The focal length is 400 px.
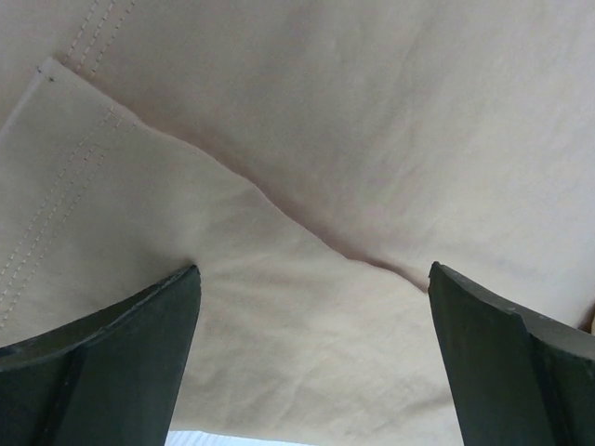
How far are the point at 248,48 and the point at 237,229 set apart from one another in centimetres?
5.9

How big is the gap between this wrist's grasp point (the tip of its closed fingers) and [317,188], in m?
0.033

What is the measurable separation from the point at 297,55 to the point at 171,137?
4.7 centimetres

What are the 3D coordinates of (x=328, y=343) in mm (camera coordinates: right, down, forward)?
(16, 60, 200)

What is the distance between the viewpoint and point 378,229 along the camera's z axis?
17.6 cm

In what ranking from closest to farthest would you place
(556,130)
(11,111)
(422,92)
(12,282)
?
(11,111) < (12,282) < (422,92) < (556,130)

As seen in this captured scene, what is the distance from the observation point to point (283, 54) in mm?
124

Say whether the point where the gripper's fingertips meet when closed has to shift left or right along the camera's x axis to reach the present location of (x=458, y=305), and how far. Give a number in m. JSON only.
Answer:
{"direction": "right", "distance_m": 0.041}

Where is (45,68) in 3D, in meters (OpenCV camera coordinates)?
(-0.064, -0.039, 0.105)

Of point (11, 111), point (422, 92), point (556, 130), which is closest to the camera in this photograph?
point (11, 111)

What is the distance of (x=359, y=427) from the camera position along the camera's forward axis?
249 millimetres

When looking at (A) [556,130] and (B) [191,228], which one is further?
(A) [556,130]

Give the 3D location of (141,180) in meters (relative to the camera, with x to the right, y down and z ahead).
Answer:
(-0.047, -0.013, 0.125)

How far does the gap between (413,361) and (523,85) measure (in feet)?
0.528

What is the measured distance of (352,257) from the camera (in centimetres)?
17.8

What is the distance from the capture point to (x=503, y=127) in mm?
174

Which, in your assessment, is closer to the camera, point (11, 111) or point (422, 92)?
point (11, 111)

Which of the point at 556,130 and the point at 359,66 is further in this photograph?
the point at 556,130

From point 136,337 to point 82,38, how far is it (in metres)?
0.076

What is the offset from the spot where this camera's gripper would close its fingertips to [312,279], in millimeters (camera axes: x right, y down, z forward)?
(1, 5, 23)

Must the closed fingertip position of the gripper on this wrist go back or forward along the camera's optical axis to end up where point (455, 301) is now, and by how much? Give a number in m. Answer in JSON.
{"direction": "back", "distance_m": 0.032}

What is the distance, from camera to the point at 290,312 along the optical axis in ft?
0.585

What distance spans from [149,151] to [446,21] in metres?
0.110

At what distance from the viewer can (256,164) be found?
0.456ft

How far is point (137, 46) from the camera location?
4.31 inches

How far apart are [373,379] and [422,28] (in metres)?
0.186

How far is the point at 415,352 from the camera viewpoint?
23.2 centimetres
